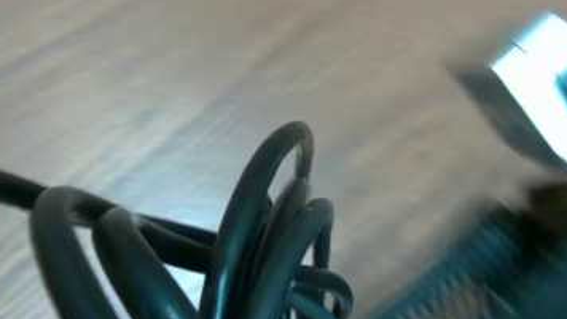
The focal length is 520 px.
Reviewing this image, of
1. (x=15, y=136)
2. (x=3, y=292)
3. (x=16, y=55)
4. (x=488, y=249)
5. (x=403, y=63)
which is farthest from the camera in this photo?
(x=403, y=63)

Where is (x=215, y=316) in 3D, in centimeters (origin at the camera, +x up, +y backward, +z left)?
(-2.6, -8.5, 1.1)

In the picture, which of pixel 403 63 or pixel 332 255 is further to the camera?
pixel 403 63

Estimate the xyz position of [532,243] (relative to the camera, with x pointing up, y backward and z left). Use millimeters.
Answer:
(-29, -186, -87)

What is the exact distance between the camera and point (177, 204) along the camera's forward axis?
362mm

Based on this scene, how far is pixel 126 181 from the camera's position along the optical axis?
1.185 feet

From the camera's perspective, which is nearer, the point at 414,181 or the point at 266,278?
the point at 266,278

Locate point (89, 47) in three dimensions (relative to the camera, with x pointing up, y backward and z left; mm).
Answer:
(88, -397, 151)

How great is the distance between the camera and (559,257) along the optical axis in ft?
0.53

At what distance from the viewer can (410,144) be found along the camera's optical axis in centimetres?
42.0

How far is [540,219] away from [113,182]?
0.896 feet

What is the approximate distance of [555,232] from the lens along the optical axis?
0.17 m

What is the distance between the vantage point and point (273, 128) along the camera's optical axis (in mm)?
400

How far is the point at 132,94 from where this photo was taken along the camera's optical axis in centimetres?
38.8

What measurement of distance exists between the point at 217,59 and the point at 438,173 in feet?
0.64

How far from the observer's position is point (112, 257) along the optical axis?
7.6 centimetres

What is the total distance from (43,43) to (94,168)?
0.369ft

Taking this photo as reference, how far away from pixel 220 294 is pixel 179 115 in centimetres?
31.4

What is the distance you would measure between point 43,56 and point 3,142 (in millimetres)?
76

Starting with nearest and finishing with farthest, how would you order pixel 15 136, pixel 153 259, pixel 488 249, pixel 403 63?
pixel 153 259
pixel 488 249
pixel 15 136
pixel 403 63

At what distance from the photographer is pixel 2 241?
32.8cm

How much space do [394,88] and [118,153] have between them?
22.8cm

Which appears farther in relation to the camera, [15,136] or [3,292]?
[15,136]
